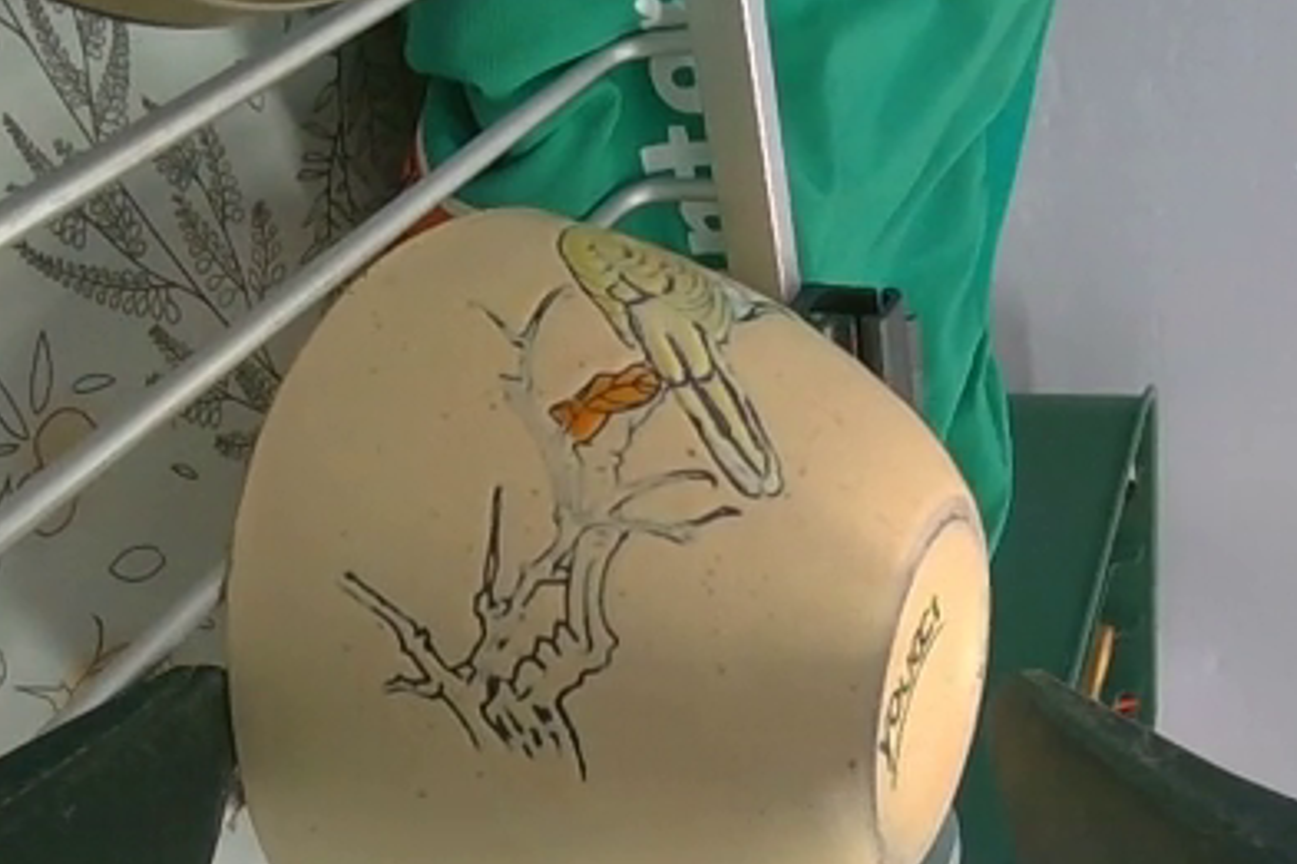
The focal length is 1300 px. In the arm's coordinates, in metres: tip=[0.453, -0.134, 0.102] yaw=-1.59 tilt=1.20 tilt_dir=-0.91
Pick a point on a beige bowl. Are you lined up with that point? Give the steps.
Beige bowl: at (613, 590)
Spot straight below the gripper: (607, 701)
Error right in the picture ~ -0.010 m
Error up in the picture ~ 0.017 m
Picture right, in the arm's axes = (cos(yaw), sin(yaw)) = (cos(-1.59), sin(-1.59)) = (-0.019, -1.000)
Picture up, in the arm's axes = (-sin(yaw), cos(yaw)) = (1.000, -0.019)
Move = error right * picture right + error up * picture up = -0.010 * (-0.019, -1.000) + 0.017 * (1.000, -0.019) = (0.017, 0.010) m
Goal = tip + move = (0.453, -0.134) + (0.017, 0.010) = (0.470, -0.124) m
Length of the move = sqrt(0.017**2 + 0.010**2) = 0.01972 m
Lined up (within 0.02 m)? 0.01972 < 0.02, so yes
